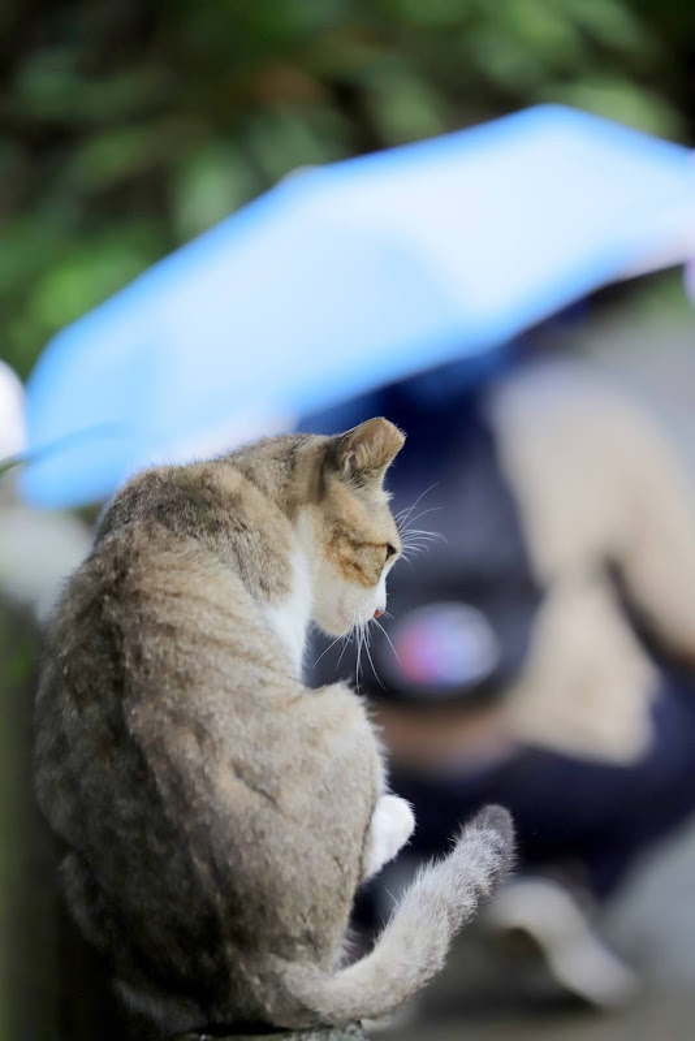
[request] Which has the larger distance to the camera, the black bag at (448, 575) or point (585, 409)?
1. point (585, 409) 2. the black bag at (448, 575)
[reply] 1
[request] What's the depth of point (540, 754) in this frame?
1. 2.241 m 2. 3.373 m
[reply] 1
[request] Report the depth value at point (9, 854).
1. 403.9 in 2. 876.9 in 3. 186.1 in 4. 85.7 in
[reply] 4
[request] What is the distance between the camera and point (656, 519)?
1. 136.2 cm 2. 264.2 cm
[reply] 2
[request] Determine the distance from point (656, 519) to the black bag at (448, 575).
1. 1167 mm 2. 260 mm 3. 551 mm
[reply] 3
